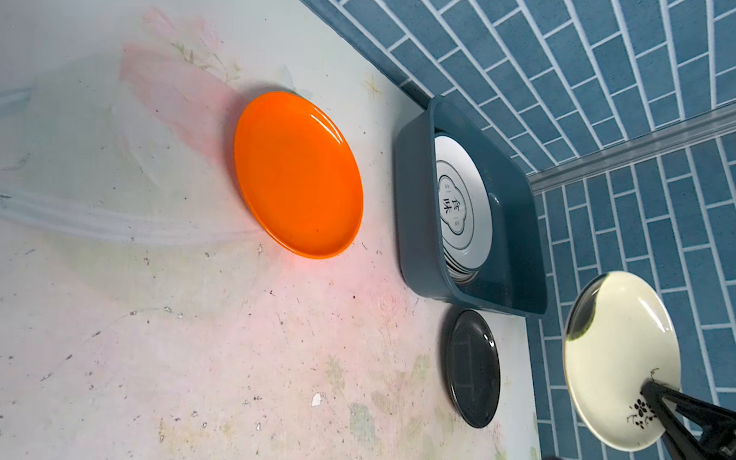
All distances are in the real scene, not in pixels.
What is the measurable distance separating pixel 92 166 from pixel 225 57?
15.4 cm

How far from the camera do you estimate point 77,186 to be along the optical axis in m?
0.225

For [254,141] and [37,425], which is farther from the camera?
[254,141]

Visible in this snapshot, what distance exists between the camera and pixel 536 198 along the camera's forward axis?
33.92 inches

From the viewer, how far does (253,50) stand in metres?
0.363

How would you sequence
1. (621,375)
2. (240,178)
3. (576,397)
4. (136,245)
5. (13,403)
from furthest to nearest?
(621,375) > (576,397) > (240,178) > (136,245) > (13,403)

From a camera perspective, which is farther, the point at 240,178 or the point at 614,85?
the point at 614,85

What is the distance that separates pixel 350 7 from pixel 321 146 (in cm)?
19.8

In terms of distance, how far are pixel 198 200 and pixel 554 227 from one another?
2.497 feet

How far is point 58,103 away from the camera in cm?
23.1

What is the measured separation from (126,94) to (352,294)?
249 mm

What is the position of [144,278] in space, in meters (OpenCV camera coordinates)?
(-0.151, 0.031, 0.239)

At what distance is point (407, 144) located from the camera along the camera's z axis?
473mm

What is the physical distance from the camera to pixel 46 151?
21.9 centimetres

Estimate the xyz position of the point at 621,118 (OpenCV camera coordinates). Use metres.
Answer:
(0.451, -0.180, 0.680)

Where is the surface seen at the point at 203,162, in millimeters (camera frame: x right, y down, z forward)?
(-132, -48, 293)

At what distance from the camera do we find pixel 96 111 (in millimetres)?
245

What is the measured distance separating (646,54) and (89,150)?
2.225 feet

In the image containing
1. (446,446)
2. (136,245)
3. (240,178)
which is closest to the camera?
(136,245)

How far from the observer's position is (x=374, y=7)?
474 mm

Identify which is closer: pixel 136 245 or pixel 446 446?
pixel 136 245

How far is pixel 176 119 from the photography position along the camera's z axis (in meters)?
0.286

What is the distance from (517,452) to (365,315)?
16.21 inches
